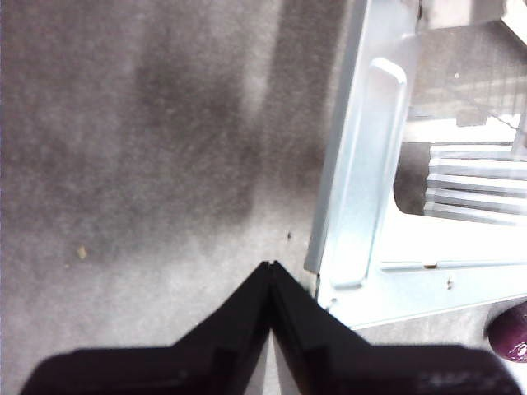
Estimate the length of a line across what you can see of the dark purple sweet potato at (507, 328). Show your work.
Physical size ≈ 4.2 cm
Endpoints: (507, 310), (507, 359)
Size in pixels = 359 - 310 = 49 px
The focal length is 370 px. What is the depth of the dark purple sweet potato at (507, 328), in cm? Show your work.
Distance from the camera = focal length × physical size / size in pixels = 370 × 4.2 / 49 = 31.7 cm
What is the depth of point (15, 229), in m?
0.106
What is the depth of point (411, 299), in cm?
14.4
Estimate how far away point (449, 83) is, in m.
0.218
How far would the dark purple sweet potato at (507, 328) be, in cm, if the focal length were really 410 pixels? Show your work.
Distance from the camera = focal length × physical size / size in pixels = 410 × 4.2 / 49 = 35.1 cm
